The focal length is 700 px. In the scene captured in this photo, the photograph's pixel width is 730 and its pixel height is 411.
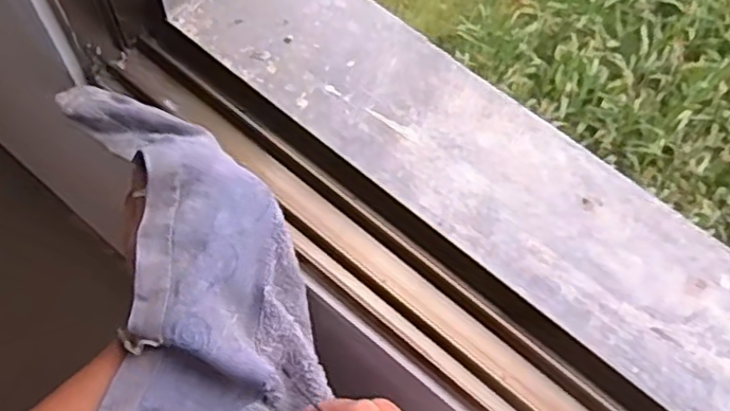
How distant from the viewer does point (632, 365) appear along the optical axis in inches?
18.16

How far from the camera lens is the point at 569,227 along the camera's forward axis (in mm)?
503

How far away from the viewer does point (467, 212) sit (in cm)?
49.4

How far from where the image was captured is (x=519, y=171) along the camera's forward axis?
51.6cm

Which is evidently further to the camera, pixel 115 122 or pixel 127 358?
pixel 115 122

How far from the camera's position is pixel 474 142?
523mm

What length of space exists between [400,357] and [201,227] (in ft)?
0.491

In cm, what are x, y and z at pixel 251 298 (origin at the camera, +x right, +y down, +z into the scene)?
(-6.8, 5.5, 40.9)

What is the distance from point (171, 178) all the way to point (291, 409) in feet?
0.492

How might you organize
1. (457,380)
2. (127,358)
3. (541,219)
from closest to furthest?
(127,358) → (457,380) → (541,219)

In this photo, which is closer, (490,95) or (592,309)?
(592,309)

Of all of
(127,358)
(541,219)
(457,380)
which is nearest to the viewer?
(127,358)

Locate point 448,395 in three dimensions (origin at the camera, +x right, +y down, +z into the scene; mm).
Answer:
(51, 118, 437)

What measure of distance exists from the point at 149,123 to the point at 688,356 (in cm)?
37.9

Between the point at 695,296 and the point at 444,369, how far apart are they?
0.595 ft

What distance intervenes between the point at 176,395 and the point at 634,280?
310 mm

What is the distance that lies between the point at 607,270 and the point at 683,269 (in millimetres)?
50

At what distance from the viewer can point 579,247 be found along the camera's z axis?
0.496 metres

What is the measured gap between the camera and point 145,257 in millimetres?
387

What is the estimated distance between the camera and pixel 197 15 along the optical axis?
1.748 feet

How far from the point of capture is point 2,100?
1779 mm

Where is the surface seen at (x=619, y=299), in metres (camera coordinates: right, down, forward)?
(0.166, 0.062, 0.483)
